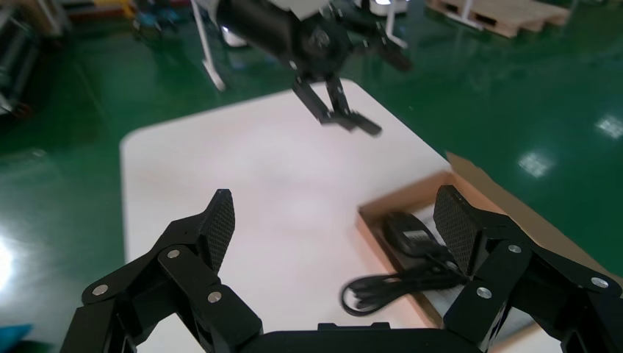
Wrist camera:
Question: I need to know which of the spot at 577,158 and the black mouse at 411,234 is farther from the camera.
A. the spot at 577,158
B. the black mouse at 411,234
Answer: A

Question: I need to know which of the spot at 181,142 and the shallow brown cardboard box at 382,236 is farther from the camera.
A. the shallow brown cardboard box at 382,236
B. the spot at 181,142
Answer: B

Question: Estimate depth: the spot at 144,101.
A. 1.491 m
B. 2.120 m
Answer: B

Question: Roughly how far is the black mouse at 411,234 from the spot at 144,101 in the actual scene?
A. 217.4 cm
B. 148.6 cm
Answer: A

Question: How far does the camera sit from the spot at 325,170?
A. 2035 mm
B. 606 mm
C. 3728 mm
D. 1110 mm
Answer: B

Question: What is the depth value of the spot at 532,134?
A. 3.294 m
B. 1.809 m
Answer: B

